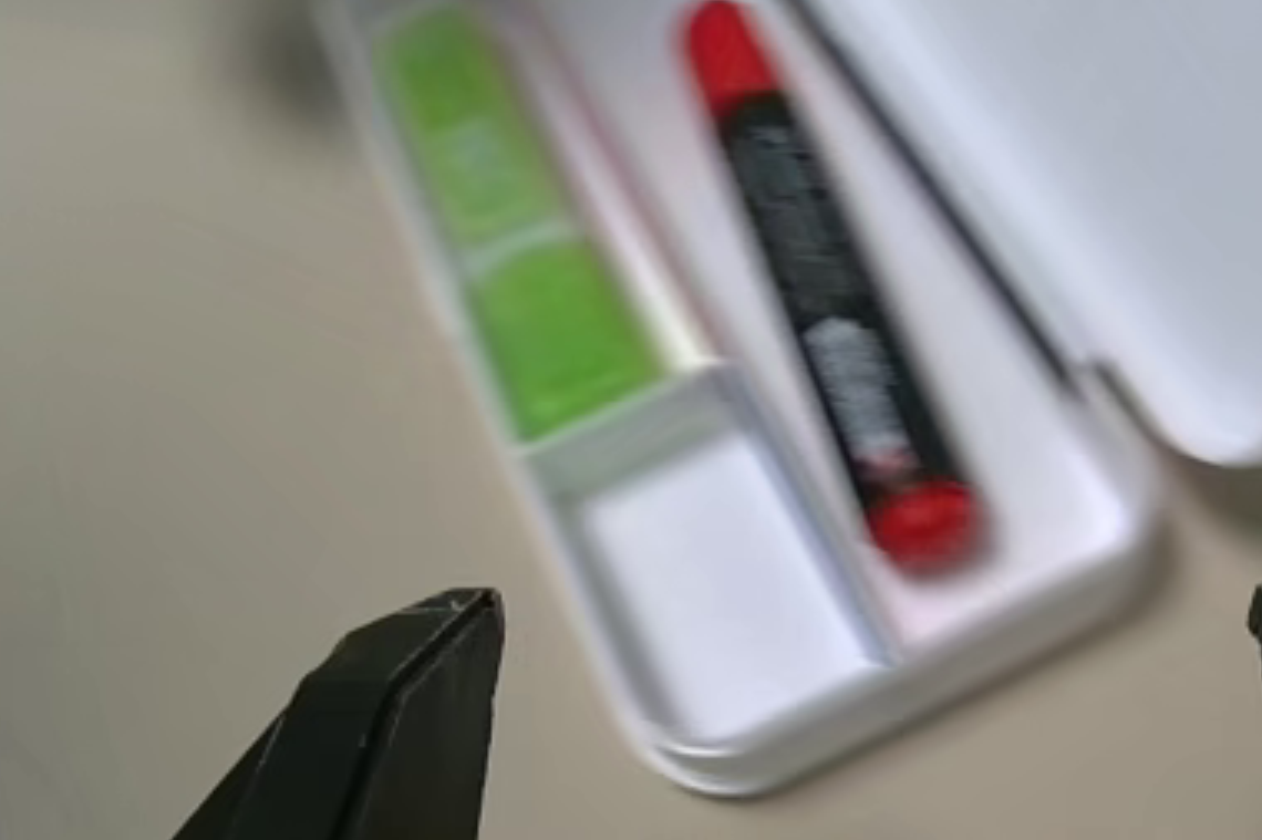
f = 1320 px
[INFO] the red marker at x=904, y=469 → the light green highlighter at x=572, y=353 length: 5.9 centimeters
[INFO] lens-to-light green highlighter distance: 21.3 centimeters
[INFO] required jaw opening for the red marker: 1.5 centimeters
